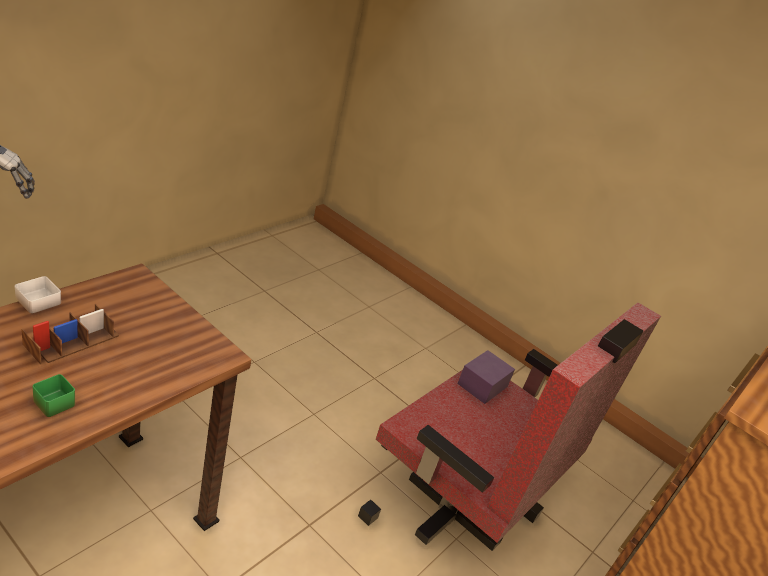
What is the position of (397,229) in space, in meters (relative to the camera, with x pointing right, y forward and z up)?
(0.083, 4.336, 0.361)

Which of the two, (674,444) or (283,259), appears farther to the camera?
(283,259)

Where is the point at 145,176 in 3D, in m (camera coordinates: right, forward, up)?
(-1.184, 3.484, 0.553)

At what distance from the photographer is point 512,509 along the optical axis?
2.260 m

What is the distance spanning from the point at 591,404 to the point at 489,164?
1.826 metres

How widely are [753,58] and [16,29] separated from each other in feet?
9.435

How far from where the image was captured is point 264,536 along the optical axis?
262.7 cm

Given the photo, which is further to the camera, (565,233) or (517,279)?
(517,279)

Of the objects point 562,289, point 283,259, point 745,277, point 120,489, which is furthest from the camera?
point 283,259

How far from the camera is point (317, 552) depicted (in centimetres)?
262.3

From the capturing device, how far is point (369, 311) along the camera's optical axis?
3939 millimetres

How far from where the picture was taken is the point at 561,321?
12.345ft

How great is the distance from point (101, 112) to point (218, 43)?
66.5 centimetres

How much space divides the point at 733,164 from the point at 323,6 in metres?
2.208

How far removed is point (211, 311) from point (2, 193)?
3.628 feet

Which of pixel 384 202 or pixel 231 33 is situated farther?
pixel 384 202

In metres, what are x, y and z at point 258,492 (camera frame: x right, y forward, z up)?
(-0.497, 2.781, -0.810)

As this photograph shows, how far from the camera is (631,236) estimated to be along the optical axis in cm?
336.4

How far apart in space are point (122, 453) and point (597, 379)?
185.1 centimetres

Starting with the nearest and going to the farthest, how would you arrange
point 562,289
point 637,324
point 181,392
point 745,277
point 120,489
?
point 181,392 → point 637,324 → point 120,489 → point 745,277 → point 562,289

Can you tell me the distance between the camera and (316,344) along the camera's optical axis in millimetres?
3601

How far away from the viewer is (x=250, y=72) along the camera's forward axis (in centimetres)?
363.5

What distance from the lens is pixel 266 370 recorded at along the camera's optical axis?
335.9cm
